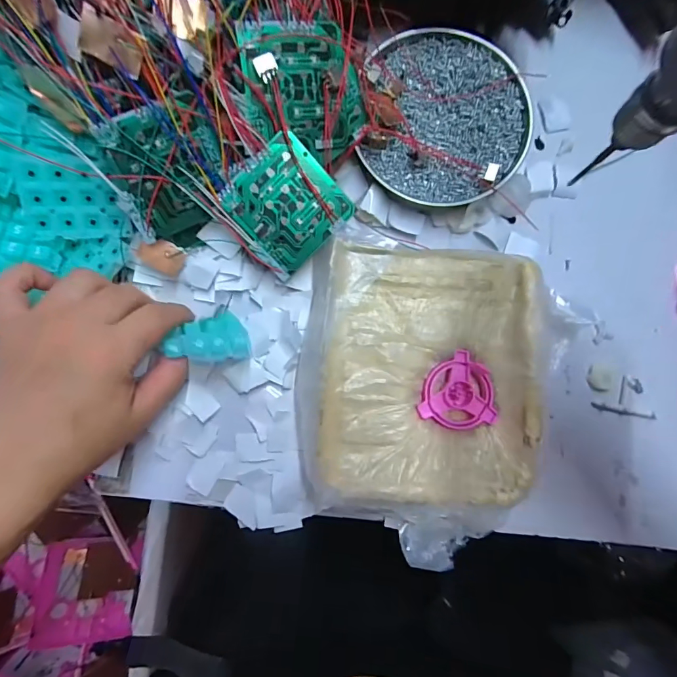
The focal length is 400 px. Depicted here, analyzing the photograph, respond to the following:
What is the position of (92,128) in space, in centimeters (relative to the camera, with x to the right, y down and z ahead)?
(-14.6, -12.4, 23.6)

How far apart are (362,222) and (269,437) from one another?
0.591 feet

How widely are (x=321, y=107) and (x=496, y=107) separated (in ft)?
0.46

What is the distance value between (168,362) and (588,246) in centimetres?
33.6

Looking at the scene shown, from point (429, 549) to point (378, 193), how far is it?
255 mm

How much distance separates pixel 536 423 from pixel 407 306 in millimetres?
117

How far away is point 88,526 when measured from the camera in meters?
0.62

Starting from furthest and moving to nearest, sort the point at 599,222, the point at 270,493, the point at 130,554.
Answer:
the point at 130,554
the point at 599,222
the point at 270,493

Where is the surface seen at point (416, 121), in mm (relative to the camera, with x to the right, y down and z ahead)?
(60, -168, 310)

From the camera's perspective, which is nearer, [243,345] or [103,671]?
[243,345]

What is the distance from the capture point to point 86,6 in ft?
0.68

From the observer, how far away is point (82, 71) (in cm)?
22.7

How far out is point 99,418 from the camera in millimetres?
214

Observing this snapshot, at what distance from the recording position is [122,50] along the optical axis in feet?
0.73

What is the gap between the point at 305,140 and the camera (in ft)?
0.91

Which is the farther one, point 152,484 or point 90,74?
point 152,484

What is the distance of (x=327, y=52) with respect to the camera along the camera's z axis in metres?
0.26

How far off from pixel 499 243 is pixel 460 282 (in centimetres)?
6.1

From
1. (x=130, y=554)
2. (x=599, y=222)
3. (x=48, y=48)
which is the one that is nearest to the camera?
(x=48, y=48)

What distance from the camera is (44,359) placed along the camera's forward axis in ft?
0.67

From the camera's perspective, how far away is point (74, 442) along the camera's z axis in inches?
8.23

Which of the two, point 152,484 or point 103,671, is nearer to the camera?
point 152,484

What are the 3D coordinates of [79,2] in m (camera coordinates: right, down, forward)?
(-0.134, -0.174, 0.207)
